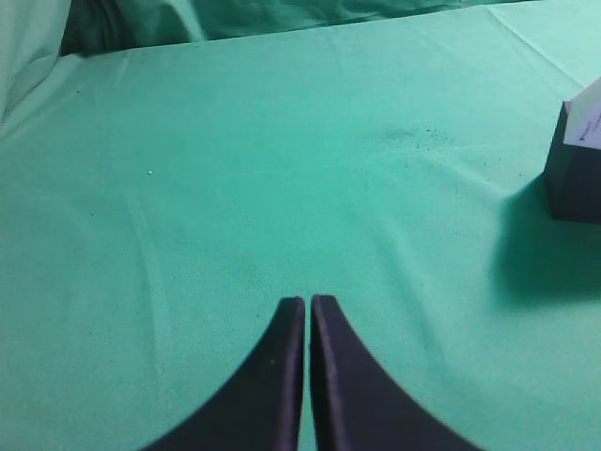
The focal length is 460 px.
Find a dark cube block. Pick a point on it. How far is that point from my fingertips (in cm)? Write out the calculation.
Where the fingertips would meet: at (309, 331), depth ≈ 12.0 cm
Dark cube block: at (573, 183), depth ≈ 30.5 cm
Forward = object depth - fingertip depth = 30.5 - 12.0 = 18.5 cm
Right of the fingertips ≈ 17.6 cm
Down from the fingertips ≈ -4.9 cm
Straight-line distance = √(forward² + right² + down²) = √(18.5² + 17.6² + (-4.9)²) = 26.0 cm
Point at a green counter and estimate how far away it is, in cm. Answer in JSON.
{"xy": [282, 169], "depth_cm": 40.2}
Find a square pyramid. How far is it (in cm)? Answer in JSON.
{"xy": [589, 117], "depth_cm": 30.0}
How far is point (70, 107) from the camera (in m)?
0.528
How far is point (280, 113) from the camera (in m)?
0.477
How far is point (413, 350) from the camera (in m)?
0.257
